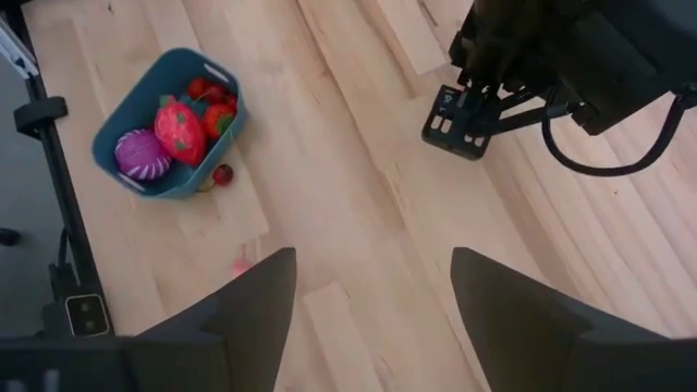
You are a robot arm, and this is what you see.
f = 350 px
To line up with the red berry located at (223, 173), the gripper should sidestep left.
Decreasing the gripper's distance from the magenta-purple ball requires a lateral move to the left.
